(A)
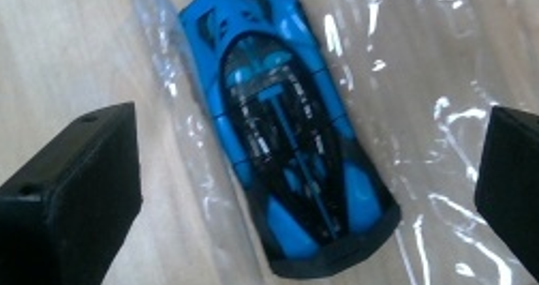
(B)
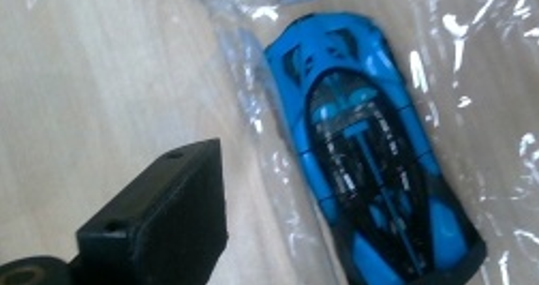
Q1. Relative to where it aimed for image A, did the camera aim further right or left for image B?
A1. left

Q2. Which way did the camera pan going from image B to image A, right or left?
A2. right

